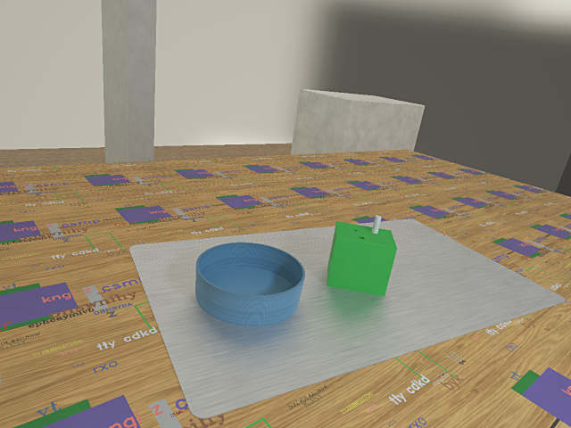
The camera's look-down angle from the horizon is 21°.
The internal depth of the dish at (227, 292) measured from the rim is 36 mm.
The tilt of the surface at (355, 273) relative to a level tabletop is 90°.
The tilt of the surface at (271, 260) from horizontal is 87°.
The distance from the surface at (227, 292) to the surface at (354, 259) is 184 mm.
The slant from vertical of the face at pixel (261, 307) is 2°.
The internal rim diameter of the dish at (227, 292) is 126 mm.
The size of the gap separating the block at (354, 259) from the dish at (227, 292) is 47 mm.
